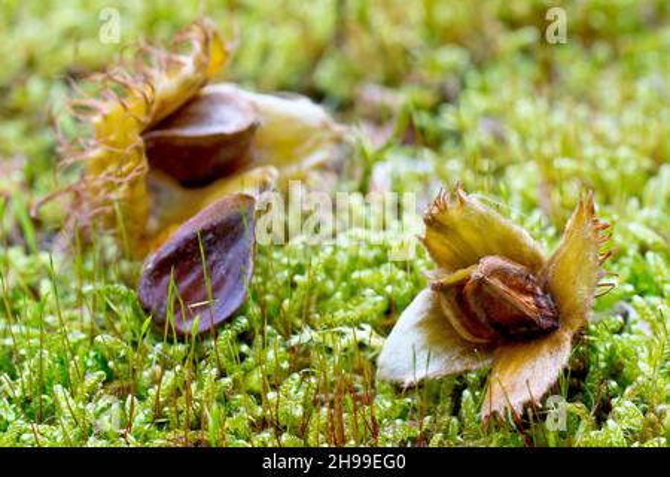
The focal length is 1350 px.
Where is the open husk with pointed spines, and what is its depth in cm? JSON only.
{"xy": [456, 261], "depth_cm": 14.1}
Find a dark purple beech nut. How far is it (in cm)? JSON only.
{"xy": [191, 270], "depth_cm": 15.2}
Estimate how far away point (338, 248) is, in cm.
16.6
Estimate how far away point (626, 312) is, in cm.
15.1
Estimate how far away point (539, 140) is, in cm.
19.2
